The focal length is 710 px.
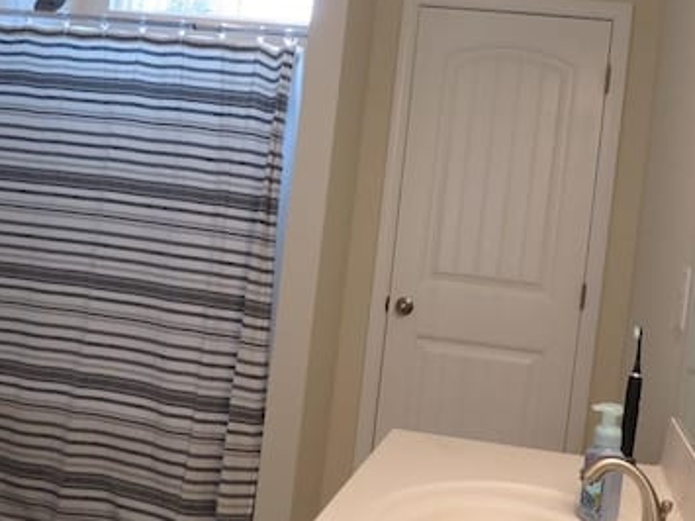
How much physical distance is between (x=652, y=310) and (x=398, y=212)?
105 cm

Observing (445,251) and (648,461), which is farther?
(445,251)

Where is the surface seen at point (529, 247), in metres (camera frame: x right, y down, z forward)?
(0.67, -0.05, 2.57)

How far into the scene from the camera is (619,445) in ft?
3.81

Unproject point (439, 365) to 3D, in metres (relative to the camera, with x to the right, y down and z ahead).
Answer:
(0.35, 0.39, 2.66)

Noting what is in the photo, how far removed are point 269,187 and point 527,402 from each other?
1221mm

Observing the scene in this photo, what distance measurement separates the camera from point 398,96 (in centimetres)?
263

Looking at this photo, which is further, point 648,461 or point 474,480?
point 648,461

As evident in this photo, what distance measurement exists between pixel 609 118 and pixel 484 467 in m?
1.61

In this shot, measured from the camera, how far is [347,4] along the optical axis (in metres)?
2.29

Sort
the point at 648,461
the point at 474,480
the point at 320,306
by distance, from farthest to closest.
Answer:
the point at 320,306
the point at 648,461
the point at 474,480

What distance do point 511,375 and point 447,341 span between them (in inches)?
10.6

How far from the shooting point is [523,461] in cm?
138

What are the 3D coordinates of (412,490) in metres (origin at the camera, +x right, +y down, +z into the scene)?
(0.11, 0.38, 1.19)

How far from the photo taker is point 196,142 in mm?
2521

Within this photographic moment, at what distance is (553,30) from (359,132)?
80cm

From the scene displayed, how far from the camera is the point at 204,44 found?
2.50 metres

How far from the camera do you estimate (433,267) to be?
2650mm

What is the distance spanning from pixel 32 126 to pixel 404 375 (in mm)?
1610

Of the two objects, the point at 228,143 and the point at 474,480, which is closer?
the point at 474,480

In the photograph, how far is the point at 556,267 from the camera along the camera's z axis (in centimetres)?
255

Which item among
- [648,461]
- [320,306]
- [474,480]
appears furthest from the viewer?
[320,306]

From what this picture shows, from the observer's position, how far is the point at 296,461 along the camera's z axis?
8.00ft
